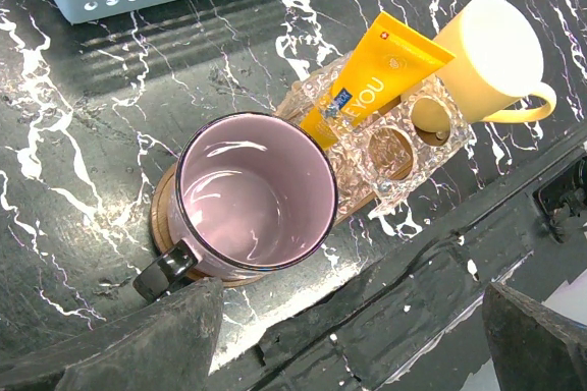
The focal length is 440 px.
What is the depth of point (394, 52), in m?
0.232
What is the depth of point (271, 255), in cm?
30.8
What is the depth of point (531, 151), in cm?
52.4
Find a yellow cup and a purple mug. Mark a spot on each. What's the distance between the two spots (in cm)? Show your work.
Yellow cup: at (493, 74), depth ≈ 31.7 cm
Purple mug: at (253, 199), depth ≈ 31.1 cm
Difference across the image ≈ 19.4 cm
Depth difference = 31.7 - 31.1 = 0.6 cm
Total distance = √(difference across the image² + depth difference²) = √(19.4² + 0.6²) = 19.4 cm
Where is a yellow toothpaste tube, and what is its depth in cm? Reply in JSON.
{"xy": [396, 56], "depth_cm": 23.5}
